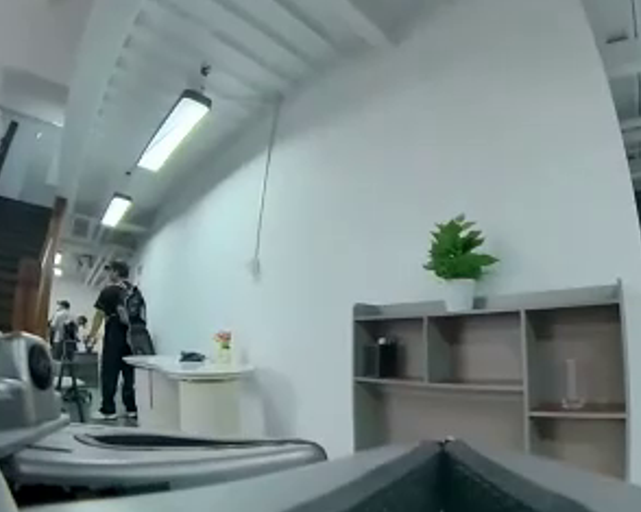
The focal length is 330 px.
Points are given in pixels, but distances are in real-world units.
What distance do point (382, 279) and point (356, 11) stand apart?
1351 millimetres

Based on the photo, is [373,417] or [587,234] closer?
[587,234]

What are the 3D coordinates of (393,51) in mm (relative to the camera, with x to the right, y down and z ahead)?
(321, -1121, 1645)

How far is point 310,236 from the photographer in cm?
174.9

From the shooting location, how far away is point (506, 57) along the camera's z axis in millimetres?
1078

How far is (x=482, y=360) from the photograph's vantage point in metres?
0.894

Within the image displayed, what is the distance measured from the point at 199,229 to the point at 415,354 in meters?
2.503

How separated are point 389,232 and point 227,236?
1.571 metres

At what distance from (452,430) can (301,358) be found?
0.845 meters

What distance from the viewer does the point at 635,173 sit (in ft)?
7.287

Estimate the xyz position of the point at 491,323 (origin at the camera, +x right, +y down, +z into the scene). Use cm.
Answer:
(51.4, 20.9, 89.9)

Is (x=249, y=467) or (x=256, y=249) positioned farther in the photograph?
(x=256, y=249)

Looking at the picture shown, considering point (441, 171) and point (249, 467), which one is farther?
point (441, 171)

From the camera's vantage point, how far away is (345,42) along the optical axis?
1.972 metres

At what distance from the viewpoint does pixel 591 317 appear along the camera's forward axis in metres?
0.662

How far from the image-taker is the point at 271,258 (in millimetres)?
2004

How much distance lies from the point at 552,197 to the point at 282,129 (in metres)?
1.929

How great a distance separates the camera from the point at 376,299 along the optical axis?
51.23 inches

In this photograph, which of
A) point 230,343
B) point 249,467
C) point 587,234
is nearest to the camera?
point 249,467

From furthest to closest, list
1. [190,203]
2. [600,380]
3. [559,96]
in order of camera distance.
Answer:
[190,203], [559,96], [600,380]

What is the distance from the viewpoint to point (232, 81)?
2.441 metres

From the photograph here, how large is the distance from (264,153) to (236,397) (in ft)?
5.346

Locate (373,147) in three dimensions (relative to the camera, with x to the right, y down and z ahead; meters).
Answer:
(0.230, -0.516, 1.532)
